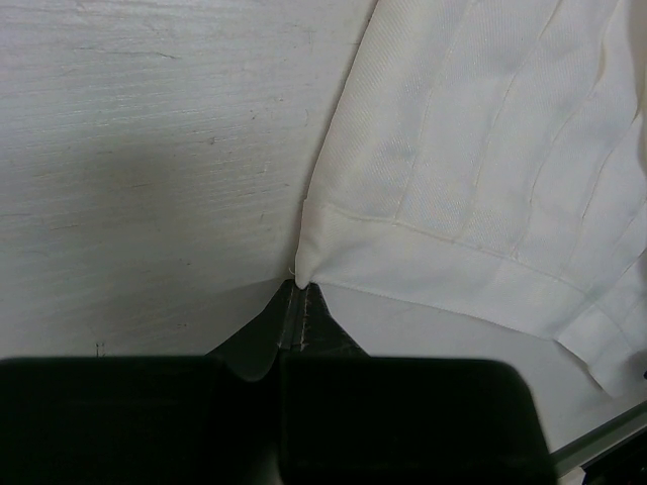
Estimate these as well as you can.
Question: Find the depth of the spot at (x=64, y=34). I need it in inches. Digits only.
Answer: 3.8

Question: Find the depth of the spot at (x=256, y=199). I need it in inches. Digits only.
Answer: 5.2

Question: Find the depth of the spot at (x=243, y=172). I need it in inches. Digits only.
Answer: 5.0

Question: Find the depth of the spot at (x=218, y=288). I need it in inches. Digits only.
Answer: 5.5

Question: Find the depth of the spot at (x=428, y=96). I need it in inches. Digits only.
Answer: 5.7

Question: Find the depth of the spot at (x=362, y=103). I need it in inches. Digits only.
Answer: 5.3

